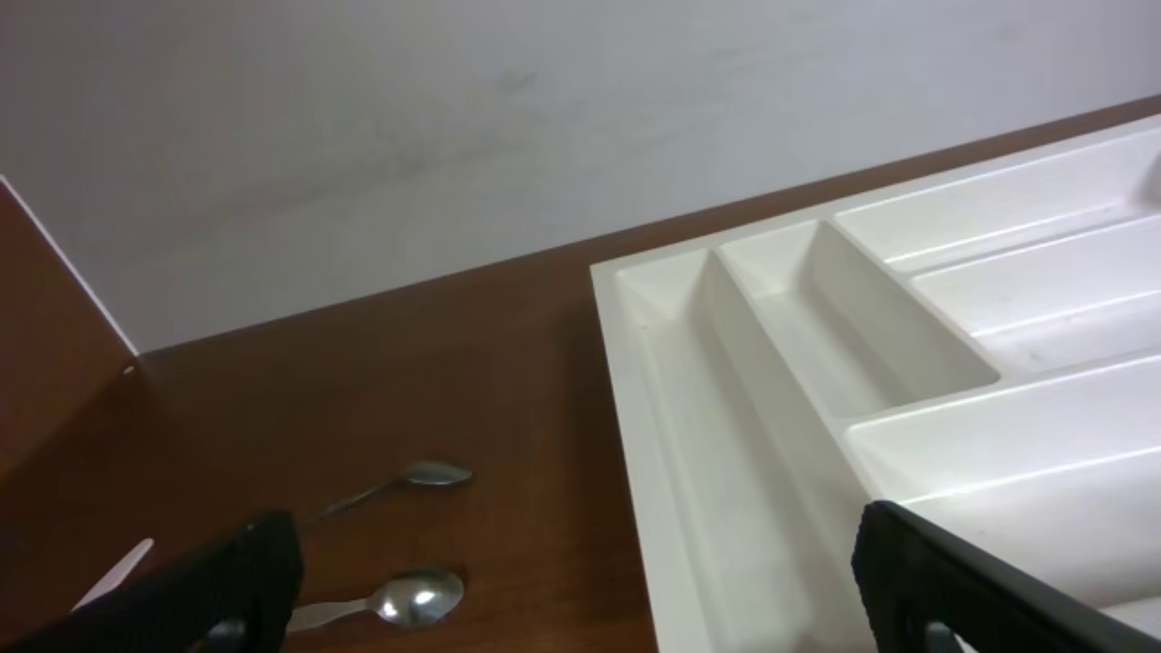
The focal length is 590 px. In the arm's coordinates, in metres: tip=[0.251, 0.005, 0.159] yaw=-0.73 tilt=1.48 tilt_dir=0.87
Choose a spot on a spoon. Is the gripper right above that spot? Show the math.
Spoon: at (421, 595)
Going straight down, the gripper lands: below the picture
Offset right in the picture ≈ -0.118 m
Offset up in the picture ≈ 0.109 m
Picture right, in the arm's axes = (cos(yaw), sin(yaw)) = (cos(-0.73), sin(-0.73)) = (0.745, -0.667)
Picture up, in the arm's axes = (-sin(yaw), cos(yaw)) = (0.667, 0.745)
Move = offset right · picture right + offset up · picture up = -0.118 · (0.745, -0.667) + 0.109 · (0.667, 0.745) = (-0.015, 0.160) m
Target = tip + move = (0.251, 0.005) + (-0.015, 0.160) = (0.236, 0.165) m
Length of the move = √((-0.015)² + 0.160²) = 0.161 m
Lined up (within 0.02 m)? 0.161 ≥ 0.02, so no
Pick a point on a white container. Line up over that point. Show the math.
White container: at (889, 345)
Going straight down, the gripper lands: below the picture
Offset right in the picture ≈ 0.149 m
Offset up in the picture ≈ 0.230 m
Picture right, in the arm's axes = (cos(yaw), sin(yaw)) = (cos(-0.73), sin(-0.73)) = (0.745, -0.667)
Picture up, in the arm's axes = (-sin(yaw), cos(yaw)) = (0.667, 0.745)
Move = offset right · picture right + offset up · picture up = 0.149 · (0.745, -0.667) + 0.230 · (0.667, 0.745) = (0.264, 0.072) m
Target = tip + move = (0.251, 0.005) + (0.264, 0.072) = (0.515, 0.077) m
Length of the move = √(0.264² + 0.072²) = 0.274 m
Already lined up (within 0.02 m)? 0.274 ≥ 0.02, so no
